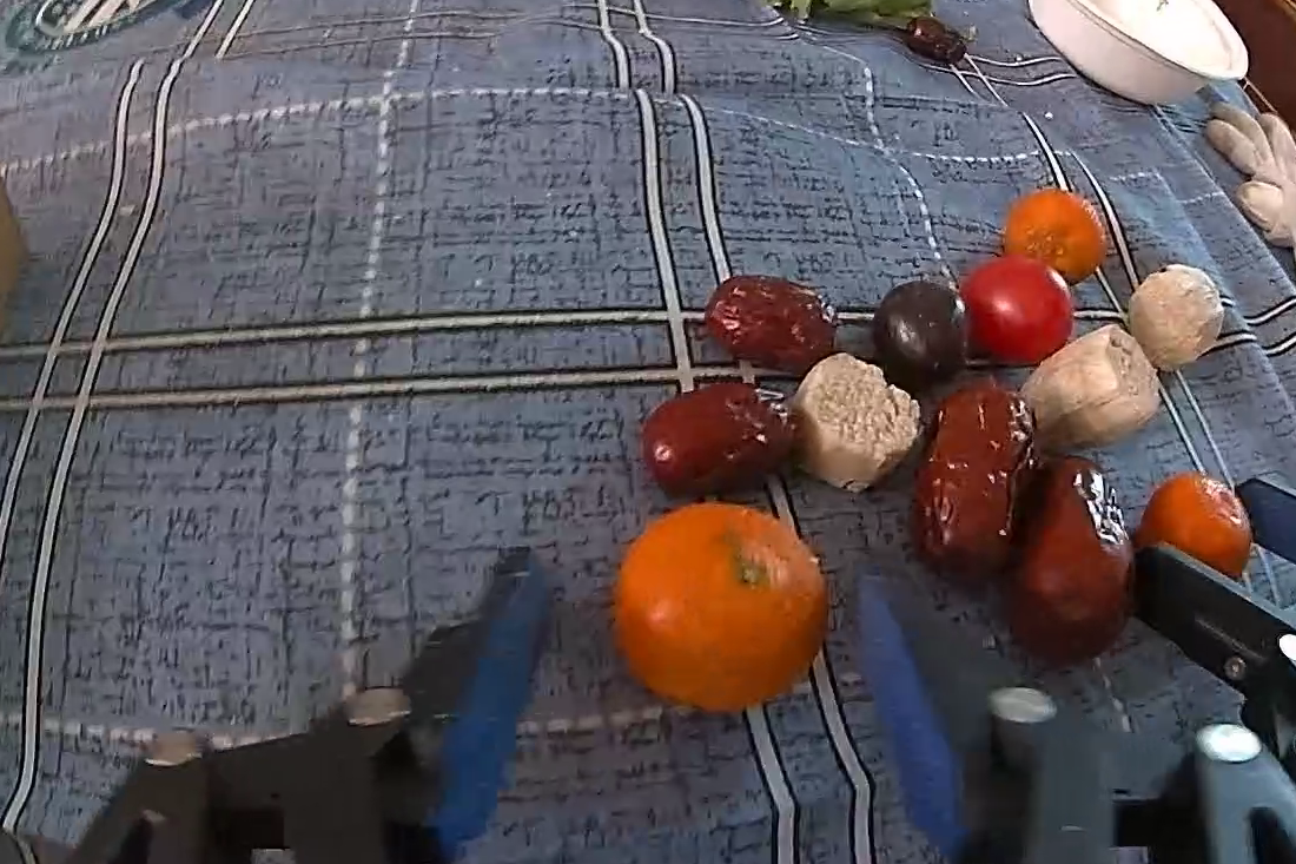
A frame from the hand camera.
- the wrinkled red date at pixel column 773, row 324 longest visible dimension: 29mm
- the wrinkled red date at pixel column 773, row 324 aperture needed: 20mm
